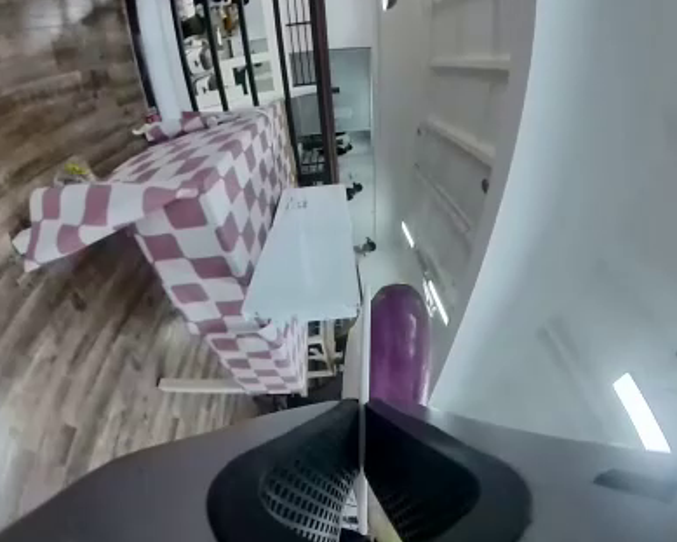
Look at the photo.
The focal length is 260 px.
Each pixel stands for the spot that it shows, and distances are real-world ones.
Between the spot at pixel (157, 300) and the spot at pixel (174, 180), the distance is 42.3 inches.
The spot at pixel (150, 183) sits 16.6 inches from the camera.
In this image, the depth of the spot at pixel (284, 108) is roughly 46.2 inches.
